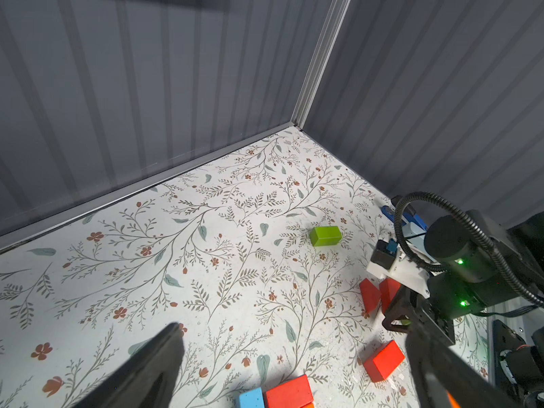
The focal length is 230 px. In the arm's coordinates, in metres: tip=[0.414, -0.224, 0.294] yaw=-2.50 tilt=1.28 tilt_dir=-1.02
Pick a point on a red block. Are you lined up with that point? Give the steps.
Red block: pixel (387, 357)
Going straight down, the gripper lands: below the picture
Offset right in the picture ≈ 0.236 m
Offset up in the picture ≈ 0.065 m
Picture right, in the arm's axes = (cos(yaw), sin(yaw)) = (cos(-2.50), sin(-2.50)) = (-0.801, -0.598)
Picture up, in the arm's axes = (-sin(yaw), cos(yaw)) = (0.598, -0.801)
Move = offset right × picture right + offset up × picture up = 0.236 × (-0.801, -0.598) + 0.065 × (0.598, -0.801) = (-0.150, -0.193) m
Goal = tip + move = (0.414, -0.224) + (-0.150, -0.193) = (0.264, -0.417) m
Distance to move = √((-0.150)² + (-0.193)²) = 0.244 m
Lined up (within 0.02 m)? 0.244 ≥ 0.02, so no
